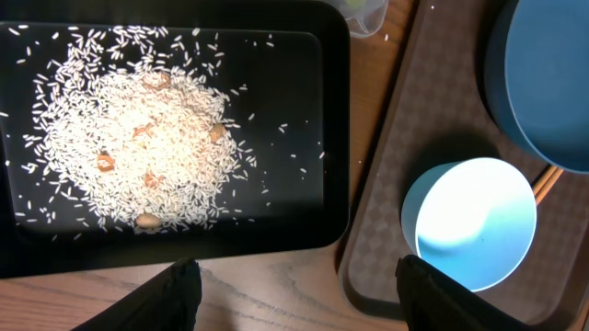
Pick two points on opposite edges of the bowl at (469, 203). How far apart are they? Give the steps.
Physical span ~ 11.5 cm
Edges: (417, 179), (527, 251)
Span in the image = sqrt((527 - 417)**2 + (251 - 179)**2) = 131 px
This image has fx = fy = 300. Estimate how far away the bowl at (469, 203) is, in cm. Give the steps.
Depth = focal length * physical span / span in the image = 300 * 11.5 / 131 = 26.3 cm
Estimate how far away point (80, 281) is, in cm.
24.5
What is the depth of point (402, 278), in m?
0.084
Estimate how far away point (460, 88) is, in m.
0.286
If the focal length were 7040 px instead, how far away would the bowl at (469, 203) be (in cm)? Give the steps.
Depth = focal length * physical span / span in the image = 7040 * 11.5 / 131 = 618.0 cm
